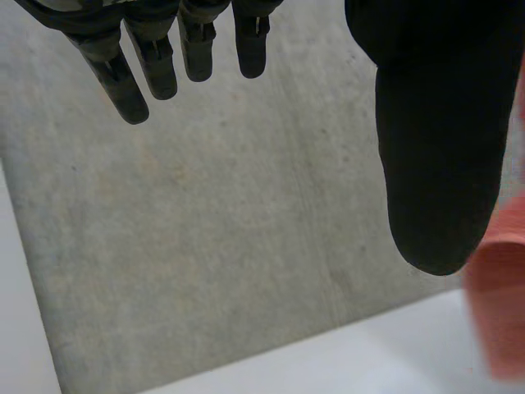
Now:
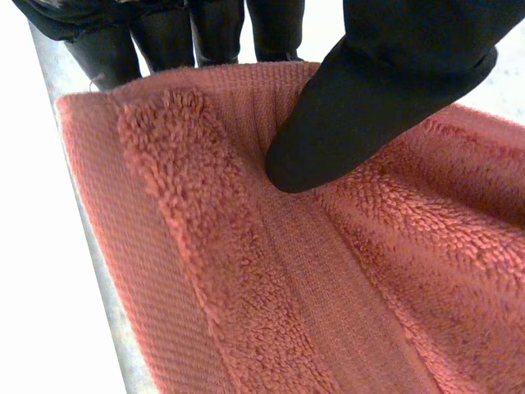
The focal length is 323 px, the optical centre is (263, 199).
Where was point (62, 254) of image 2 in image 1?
out of view
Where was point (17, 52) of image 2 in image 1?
out of view
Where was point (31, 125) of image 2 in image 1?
out of view
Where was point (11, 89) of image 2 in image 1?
out of view
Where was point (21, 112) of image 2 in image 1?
out of view
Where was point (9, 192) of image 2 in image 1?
out of view
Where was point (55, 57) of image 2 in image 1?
out of view
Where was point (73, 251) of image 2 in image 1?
out of view
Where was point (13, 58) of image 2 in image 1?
out of view
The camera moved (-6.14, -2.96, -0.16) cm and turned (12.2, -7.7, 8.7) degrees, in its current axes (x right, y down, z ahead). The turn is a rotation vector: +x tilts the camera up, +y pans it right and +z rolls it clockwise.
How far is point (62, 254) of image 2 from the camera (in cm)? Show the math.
Match in image 1: out of view, so can't triangulate
Depth ≈ 63.3 cm
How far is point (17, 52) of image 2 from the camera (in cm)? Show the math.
Match in image 1: out of view, so can't triangulate
Depth ≈ 72.0 cm
